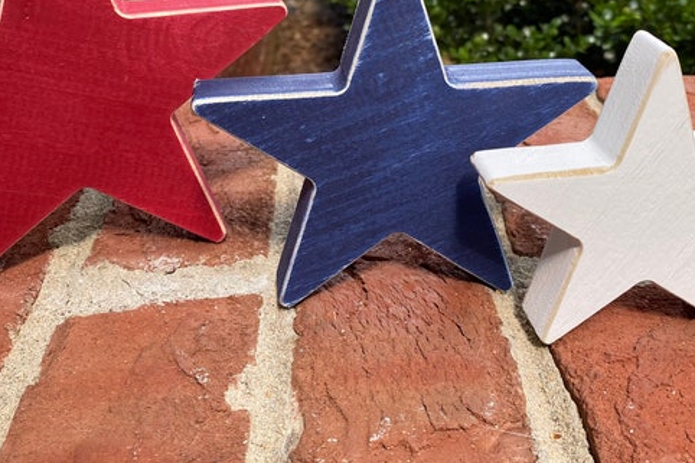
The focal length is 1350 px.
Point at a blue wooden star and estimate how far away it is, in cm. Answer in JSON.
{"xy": [390, 136], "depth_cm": 38.1}
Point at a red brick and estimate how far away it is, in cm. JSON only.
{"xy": [229, 193], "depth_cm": 45.4}
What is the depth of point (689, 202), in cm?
37.6
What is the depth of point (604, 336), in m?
0.384
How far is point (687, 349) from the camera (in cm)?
37.9
